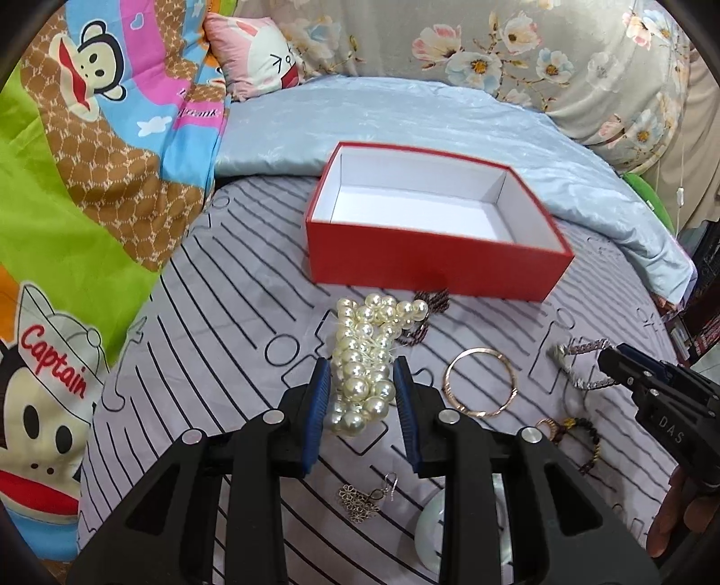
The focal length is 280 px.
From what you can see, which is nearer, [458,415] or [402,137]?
[458,415]

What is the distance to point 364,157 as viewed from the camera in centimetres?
32.0

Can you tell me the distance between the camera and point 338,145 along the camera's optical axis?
0.30 meters

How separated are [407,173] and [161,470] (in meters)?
0.37

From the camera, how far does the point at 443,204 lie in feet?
1.10

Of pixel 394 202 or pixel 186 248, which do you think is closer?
pixel 186 248

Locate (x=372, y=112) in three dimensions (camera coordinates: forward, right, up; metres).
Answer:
(0.507, 0.027, 0.387)

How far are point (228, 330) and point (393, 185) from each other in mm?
269

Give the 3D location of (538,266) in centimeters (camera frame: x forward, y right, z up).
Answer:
(19.9, 15.1, 2.2)

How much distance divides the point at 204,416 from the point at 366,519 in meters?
0.12

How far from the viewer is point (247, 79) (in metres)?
0.59

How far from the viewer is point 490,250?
193 millimetres

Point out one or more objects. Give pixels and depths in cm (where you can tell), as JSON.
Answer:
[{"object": "rose-gold bangle", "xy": [479, 383]}, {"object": "open red box", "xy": [431, 266], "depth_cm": 21.1}, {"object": "blue quilt", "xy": [405, 112], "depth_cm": 53.7}]

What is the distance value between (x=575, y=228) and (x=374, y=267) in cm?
36.7

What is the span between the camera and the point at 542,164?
1.406ft

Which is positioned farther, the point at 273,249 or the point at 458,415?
the point at 273,249

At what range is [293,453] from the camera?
0.212 feet

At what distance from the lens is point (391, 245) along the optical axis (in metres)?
0.20
